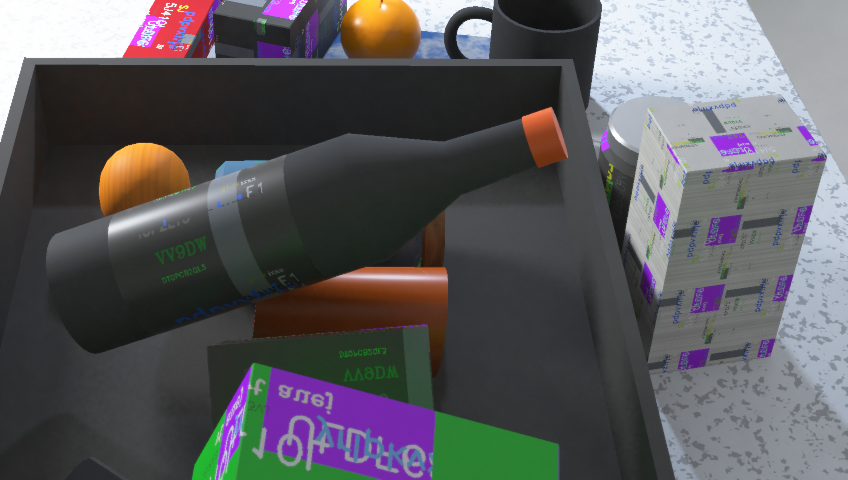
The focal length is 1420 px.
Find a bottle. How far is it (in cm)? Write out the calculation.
Position in the image: (274, 228)
Endpoints: (53, 301), (561, 132)
Apparent size = sqrt((561 - 53)^2 + (301 - 132)^2) = 535 px
Real size: about 30.4 cm
Distance = focal length * real size / apparent size = 1420 * 30.4 / 535 = 80.7 cm
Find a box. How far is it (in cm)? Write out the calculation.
Position in the image: (717, 228)
Endpoints: (695, 367), (742, 98)
Apparent size = sqrt((742 - 695)^2 + (367 - 98)^2) = 273 px
Real size: about 17.8 cm
Distance = focal length * real size / apparent size = 1420 * 17.8 / 273 = 92.6 cm
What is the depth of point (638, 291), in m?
0.907
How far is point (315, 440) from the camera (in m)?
0.618
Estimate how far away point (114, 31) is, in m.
1.195
